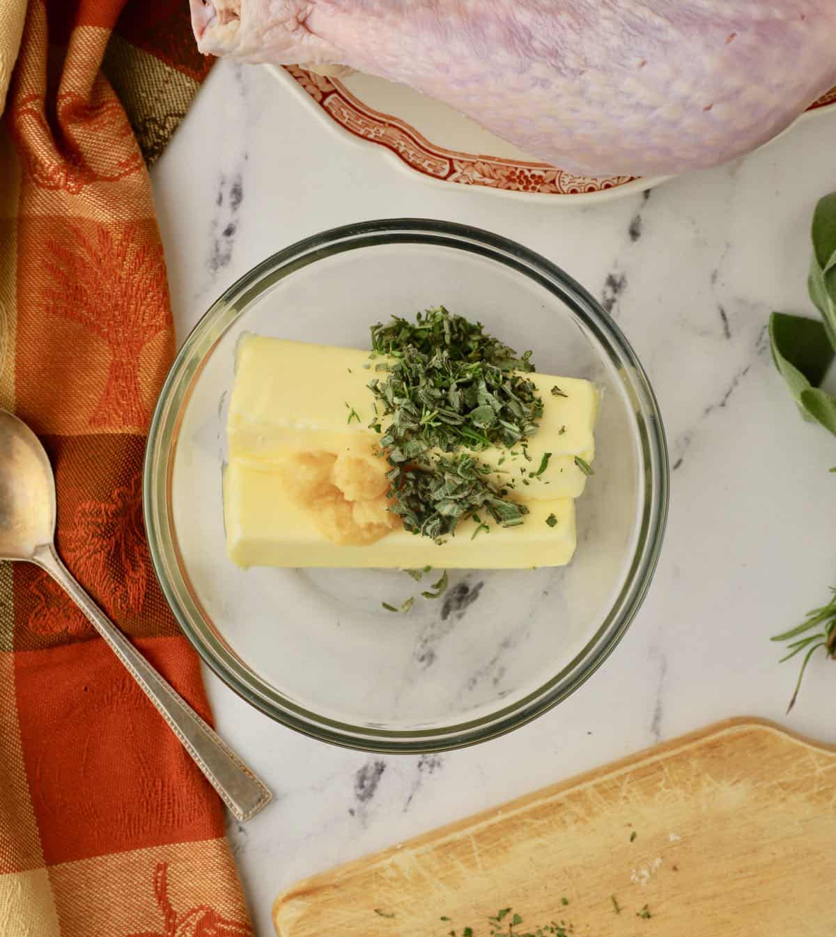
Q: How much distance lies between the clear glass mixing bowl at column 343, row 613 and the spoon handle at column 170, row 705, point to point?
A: About 2.7 inches.
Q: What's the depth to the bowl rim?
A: About 19.1 inches.
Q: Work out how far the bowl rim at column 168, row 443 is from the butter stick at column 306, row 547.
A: About 2.6 inches.
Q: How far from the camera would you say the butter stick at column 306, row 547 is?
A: About 18.0 inches.
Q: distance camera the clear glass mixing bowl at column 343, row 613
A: About 19.5 inches.
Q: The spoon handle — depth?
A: About 19.3 inches.
